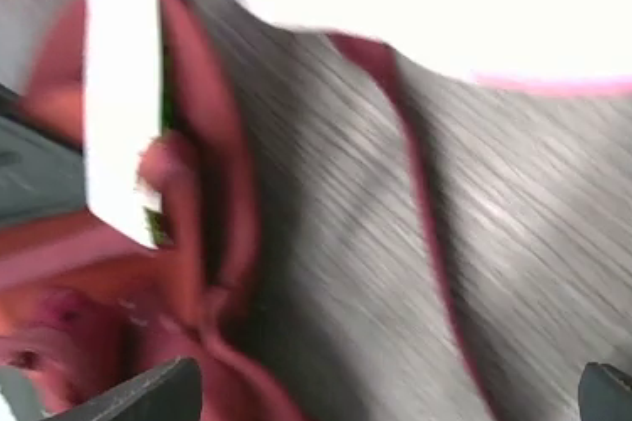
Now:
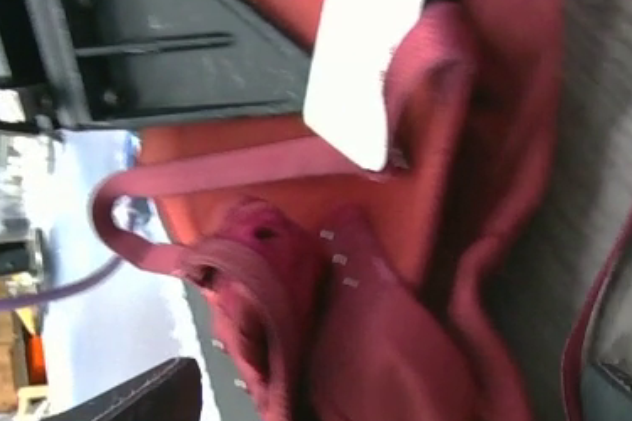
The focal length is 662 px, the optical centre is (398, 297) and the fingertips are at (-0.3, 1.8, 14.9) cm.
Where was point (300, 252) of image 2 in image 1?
[102, 324]
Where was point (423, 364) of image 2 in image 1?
[209, 390]
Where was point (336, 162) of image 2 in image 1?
[124, 244]
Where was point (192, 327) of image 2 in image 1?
[13, 416]
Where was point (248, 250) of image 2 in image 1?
[59, 331]
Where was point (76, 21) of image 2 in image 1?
out of view
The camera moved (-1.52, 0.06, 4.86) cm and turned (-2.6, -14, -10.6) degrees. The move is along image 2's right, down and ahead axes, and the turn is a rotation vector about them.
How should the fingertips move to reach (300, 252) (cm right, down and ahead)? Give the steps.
In image 1: (102, 324)
Lens distortion: too large to triangulate
Estimated depth ≈ 16.3 cm
Right of the camera = (x - centre x) × depth / focal length = (300 - 398) × 16.3 / 662 = -2.4 cm
Down from the camera = (y - centre y) × depth / focal length = (252 - 297) × 16.3 / 662 = -1.1 cm
From the fingertips = (right, down, depth) - fingertips = (-2.4, -1.1, 16.3) - (-0.3, 1.8, 14.9) = (-2.1, -2.9, 1.4) cm
Between the fingers? no
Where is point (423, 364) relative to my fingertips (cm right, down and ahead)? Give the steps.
In image 1: (209, 390)
Lens distortion: small
Without the rotation = (209, 390) rotated by (2.6, 14, 10.6) degrees = (365, 336)
Shift in x = 365 - 423 = -58 px
Pixels from centre = 365 - 398 = -33 px
Depth = (focal length × move right - pixels from centre × move ahead) / shift = (662 × (-1.52) - (-33) × 4.86) / (-58) = (-1006.24 - (-160.38)) / (-58) = -845.86 / (-58) = 14.6 cm
Right of the camera = (x - centre x) × depth / focal length = (423 - 398) × 14.6 / 662 = 0.6 cm
Down from the camera = (y - centre y) × depth / focal length = (364 - 297) × 14.6 / 662 = 1.5 cm
From the fingertips = (right, down, depth) - fingertips = (0.6, 1.5, 14.6) - (-0.3, 1.8, 14.9) = (0.9, -0.3, -0.3) cm
Between the fingers? yes
